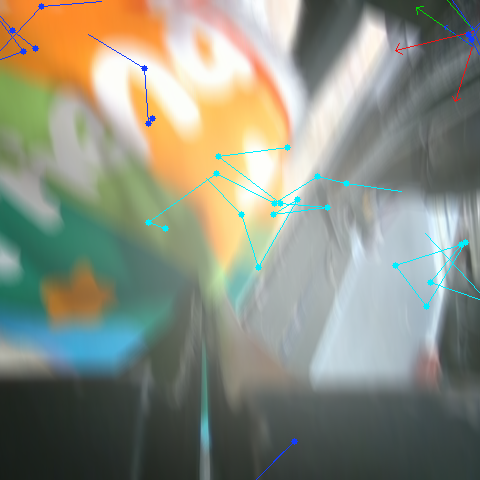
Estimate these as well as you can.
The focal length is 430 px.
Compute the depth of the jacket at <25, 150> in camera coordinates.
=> Seen from the camera, the jacket at <25, 150> lies at a depth of 10.1 centimetres.
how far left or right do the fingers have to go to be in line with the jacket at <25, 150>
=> Laterally, the jacket at <25, 150> lies away from the gripper tips by 4.2 centimetres left.
